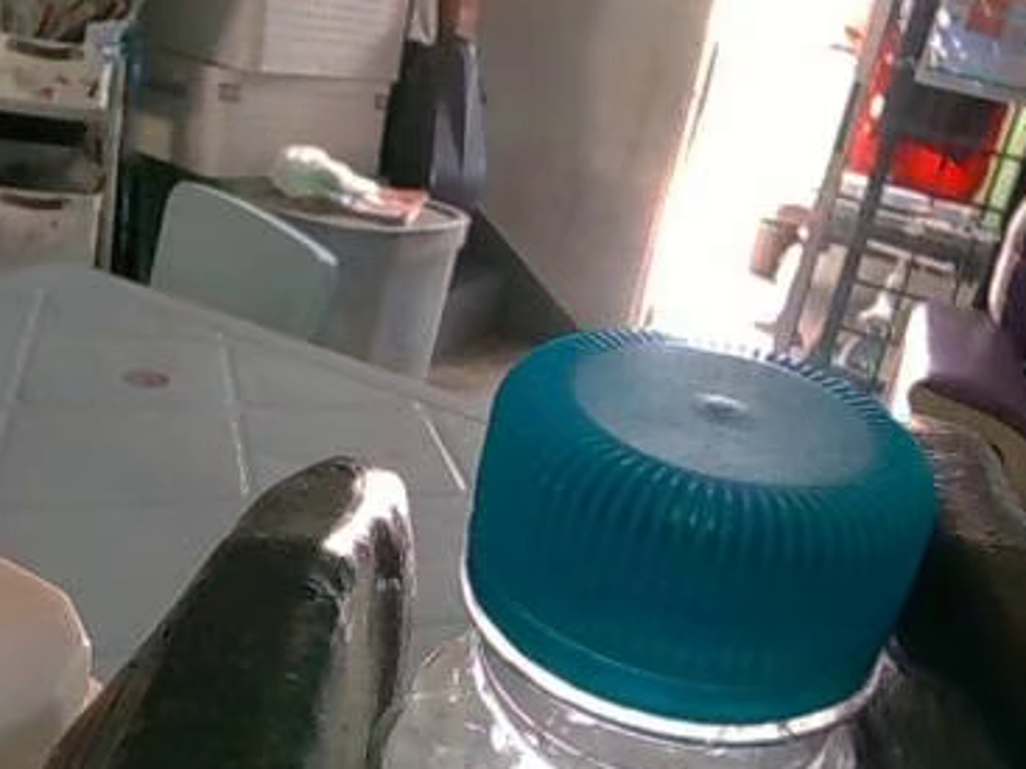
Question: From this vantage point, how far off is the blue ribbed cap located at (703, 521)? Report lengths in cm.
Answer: 6.8 centimeters

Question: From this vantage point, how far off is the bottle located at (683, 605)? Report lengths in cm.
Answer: 6.9 centimeters

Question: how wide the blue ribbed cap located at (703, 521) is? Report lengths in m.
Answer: 0.030 meters

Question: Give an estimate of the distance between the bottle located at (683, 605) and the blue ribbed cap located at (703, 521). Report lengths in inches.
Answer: 0.2 inches

